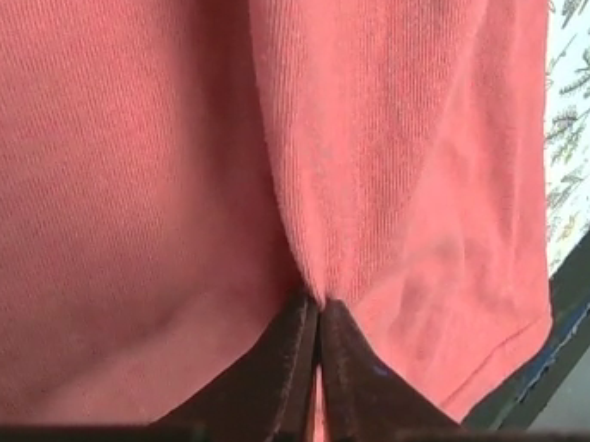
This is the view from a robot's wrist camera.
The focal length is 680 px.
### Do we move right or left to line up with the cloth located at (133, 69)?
left

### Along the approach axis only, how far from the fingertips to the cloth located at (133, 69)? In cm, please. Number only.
1.6

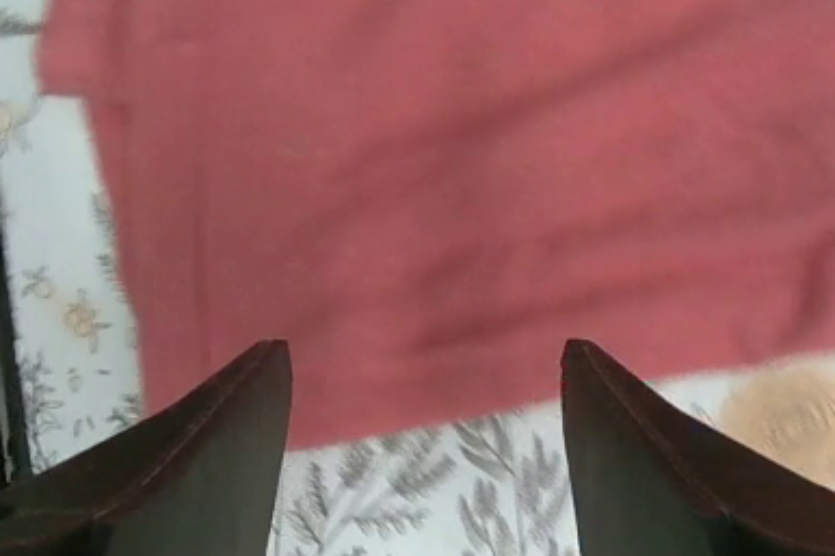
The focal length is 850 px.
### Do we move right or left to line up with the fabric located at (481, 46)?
right

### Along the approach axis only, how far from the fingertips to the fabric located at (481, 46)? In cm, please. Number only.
11.6

